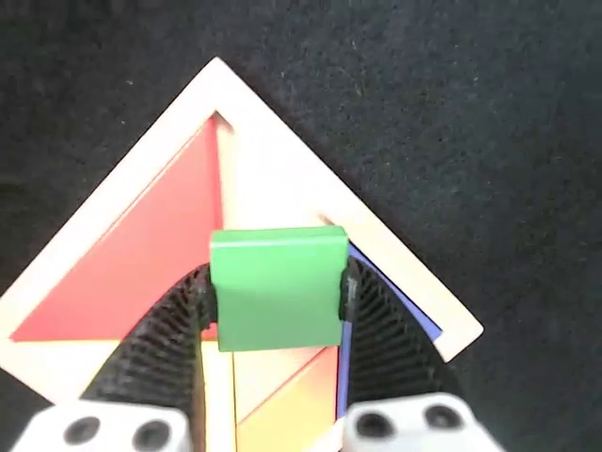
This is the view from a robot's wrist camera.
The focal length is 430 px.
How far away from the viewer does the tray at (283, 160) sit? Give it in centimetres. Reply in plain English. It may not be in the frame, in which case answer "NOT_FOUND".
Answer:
Roughly 13.4 centimeters from the viewpoint.
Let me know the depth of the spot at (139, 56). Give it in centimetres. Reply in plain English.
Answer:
That's 12.6 centimeters.
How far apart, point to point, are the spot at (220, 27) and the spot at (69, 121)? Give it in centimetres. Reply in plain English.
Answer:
I'd say 5.4 centimeters.
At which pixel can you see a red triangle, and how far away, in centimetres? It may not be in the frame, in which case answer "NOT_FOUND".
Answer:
(142, 255), 13.8 centimeters
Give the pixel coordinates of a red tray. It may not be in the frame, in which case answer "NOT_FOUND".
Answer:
NOT_FOUND
